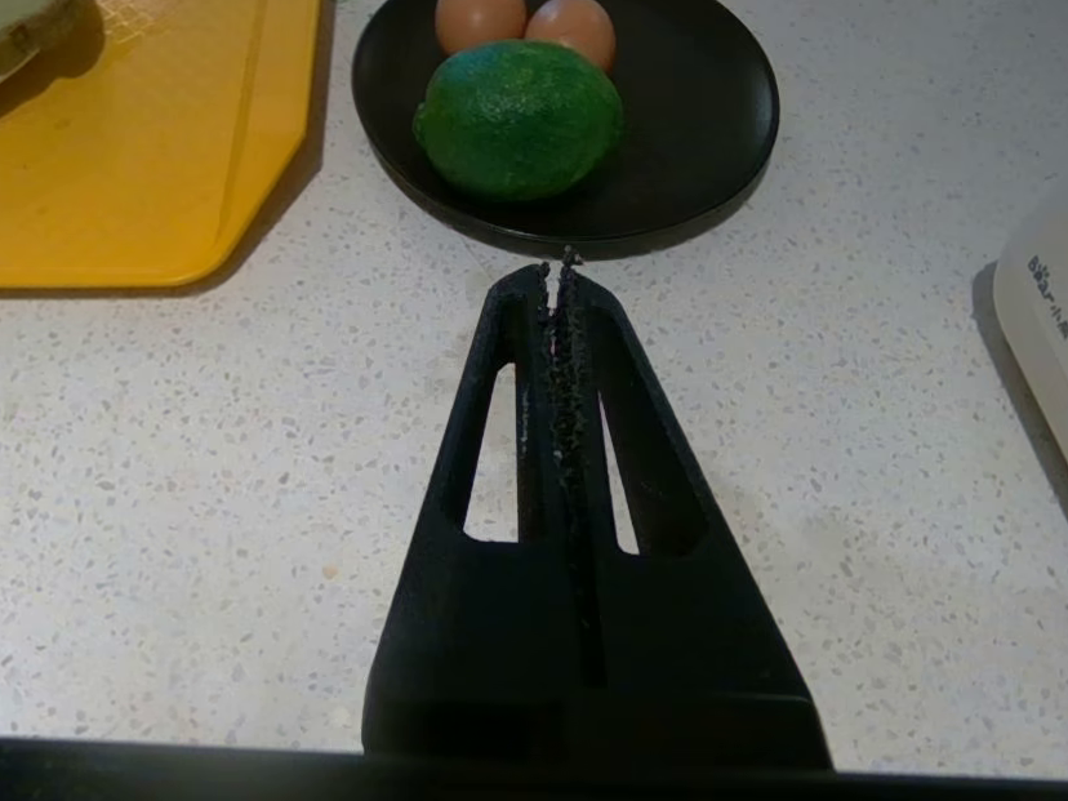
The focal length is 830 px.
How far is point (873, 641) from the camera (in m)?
0.281
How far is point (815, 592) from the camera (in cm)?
28.9
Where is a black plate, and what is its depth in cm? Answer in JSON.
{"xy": [692, 76], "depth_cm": 40.9}
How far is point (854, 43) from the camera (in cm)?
44.5
